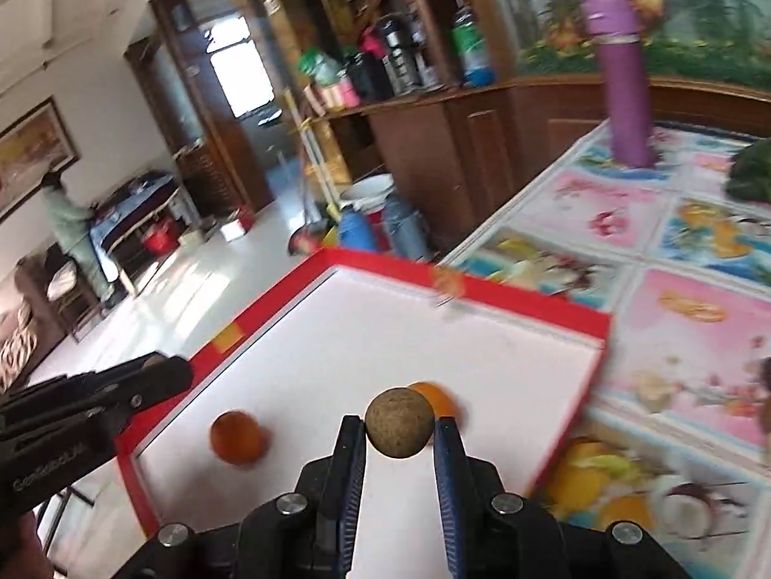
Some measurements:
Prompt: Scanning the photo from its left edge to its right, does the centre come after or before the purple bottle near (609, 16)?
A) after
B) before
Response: B

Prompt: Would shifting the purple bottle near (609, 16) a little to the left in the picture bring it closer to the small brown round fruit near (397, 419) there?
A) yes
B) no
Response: A

